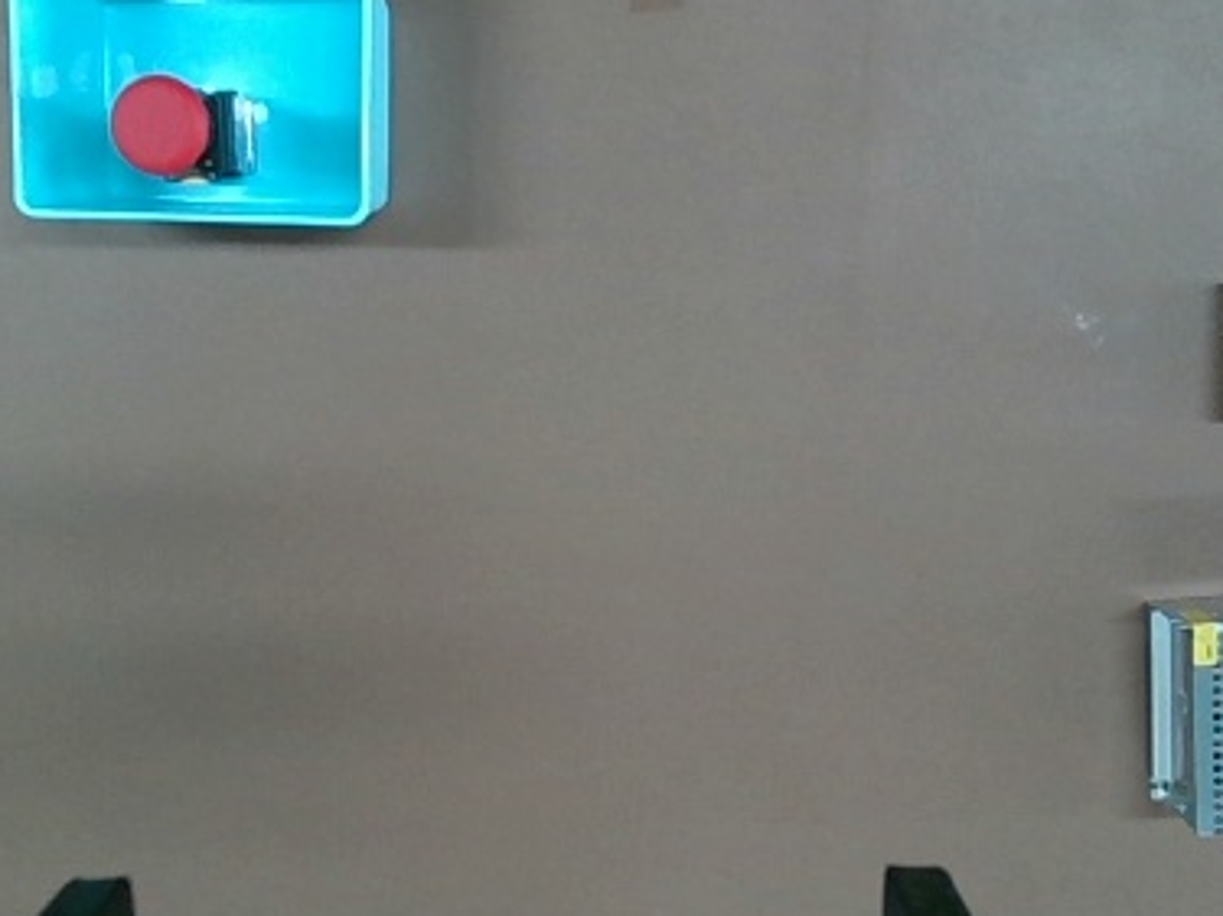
**Question:** Answer true or false: the cyan box at (272, 21) would be the longer one if set beside the red button at (164, 115).
**Answer:** true

**Question:** Which one could be packed into the other's tight-fitting case, the red button at (164, 115) or the cyan box at (272, 21)?
**Answer:** the red button

